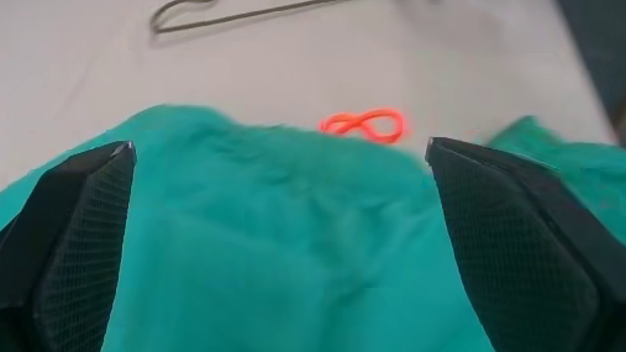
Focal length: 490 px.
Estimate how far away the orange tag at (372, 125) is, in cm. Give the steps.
Actual size ≈ 6.0 cm
Edge pixels: (319, 125), (406, 125)
Size in pixels = 406 - 319 = 87 px
Depth = focal length * actual size / size in pixels = 490 * 6.0 / 87 = 33.8 cm
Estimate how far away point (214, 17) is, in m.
0.44
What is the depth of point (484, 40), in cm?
38.9
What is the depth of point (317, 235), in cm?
21.8
